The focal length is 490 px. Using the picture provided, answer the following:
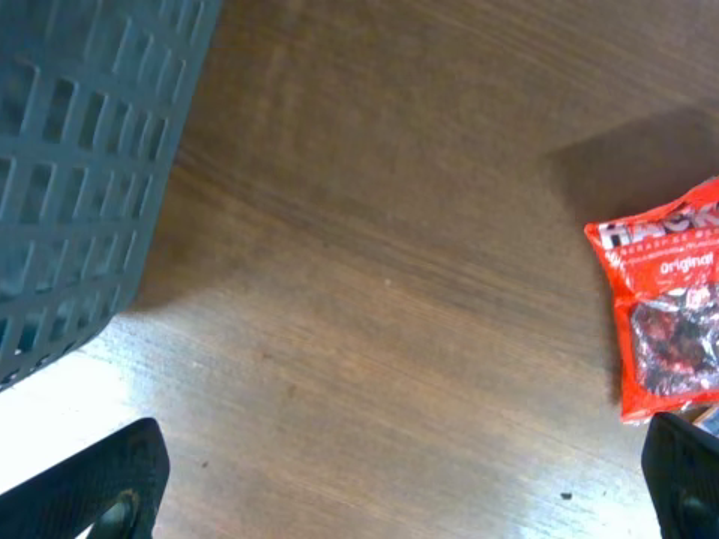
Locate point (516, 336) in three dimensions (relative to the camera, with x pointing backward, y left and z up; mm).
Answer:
(-339, -112, -48)

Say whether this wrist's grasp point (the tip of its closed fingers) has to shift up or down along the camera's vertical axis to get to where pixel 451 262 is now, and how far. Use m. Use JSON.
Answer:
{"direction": "up", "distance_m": 0.039}

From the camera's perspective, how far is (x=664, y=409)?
306mm

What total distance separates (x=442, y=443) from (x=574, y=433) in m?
0.096

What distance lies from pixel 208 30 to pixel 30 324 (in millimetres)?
216

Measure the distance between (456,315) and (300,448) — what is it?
0.506 feet

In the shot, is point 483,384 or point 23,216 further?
point 483,384

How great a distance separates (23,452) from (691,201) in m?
0.517

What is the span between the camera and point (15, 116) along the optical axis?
0.639 feet

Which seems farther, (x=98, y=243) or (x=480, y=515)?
(x=480, y=515)

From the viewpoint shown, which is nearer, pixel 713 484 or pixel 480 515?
pixel 713 484

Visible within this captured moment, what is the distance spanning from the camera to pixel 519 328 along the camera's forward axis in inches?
13.31

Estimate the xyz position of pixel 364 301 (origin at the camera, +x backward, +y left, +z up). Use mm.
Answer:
(-353, -5, -23)

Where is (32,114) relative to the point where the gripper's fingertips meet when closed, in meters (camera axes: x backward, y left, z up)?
(-0.107, 0.136, 0.094)

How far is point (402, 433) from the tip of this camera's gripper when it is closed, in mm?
278

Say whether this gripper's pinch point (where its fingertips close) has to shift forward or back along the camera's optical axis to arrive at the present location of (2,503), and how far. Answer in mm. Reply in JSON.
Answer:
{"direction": "back", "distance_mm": 28}

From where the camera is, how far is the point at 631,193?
31.9 centimetres

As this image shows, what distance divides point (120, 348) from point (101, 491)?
33.6 cm

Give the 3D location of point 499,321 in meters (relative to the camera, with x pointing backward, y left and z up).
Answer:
(-0.340, -0.100, -0.037)

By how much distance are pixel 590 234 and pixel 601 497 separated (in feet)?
0.645

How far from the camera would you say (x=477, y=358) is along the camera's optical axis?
0.344 metres

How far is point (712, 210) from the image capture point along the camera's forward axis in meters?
0.277

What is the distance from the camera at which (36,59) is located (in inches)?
7.60

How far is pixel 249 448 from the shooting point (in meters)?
0.376

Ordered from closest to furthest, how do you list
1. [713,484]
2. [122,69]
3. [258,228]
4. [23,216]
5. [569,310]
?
[713,484]
[23,216]
[122,69]
[569,310]
[258,228]

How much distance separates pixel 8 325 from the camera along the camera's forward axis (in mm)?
239

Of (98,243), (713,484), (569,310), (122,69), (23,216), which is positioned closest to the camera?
(713,484)
